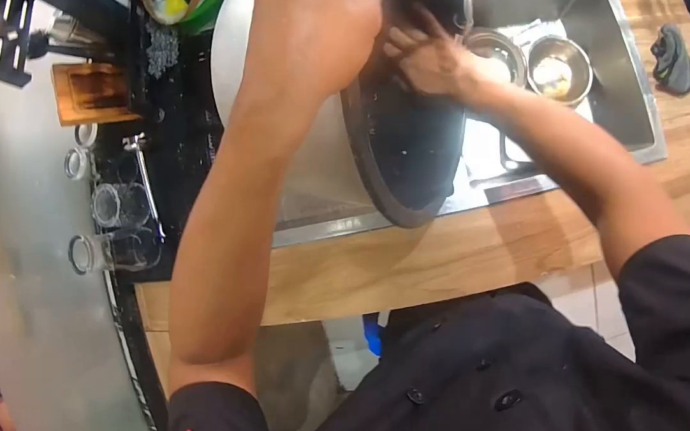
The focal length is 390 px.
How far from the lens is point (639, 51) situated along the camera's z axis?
0.50m

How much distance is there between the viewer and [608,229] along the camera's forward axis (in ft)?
0.96

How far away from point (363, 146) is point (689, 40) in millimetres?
725

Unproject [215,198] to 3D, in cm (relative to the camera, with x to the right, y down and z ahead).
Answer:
(-8.6, -1.0, 25.0)

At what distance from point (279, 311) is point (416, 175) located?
323 mm

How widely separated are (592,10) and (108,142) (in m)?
0.98

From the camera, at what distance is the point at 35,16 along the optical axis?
0.48m

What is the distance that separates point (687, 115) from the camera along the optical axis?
0.49 metres

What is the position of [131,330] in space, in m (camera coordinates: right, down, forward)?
(-0.435, 0.245, 0.696)

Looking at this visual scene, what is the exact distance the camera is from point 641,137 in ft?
1.80

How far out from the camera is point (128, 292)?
69.8 centimetres

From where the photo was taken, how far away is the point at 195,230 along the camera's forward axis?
268mm

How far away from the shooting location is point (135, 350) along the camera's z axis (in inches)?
27.34

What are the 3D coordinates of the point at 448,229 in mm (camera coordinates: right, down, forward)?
(155, 23, 574)

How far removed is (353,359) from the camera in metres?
1.46
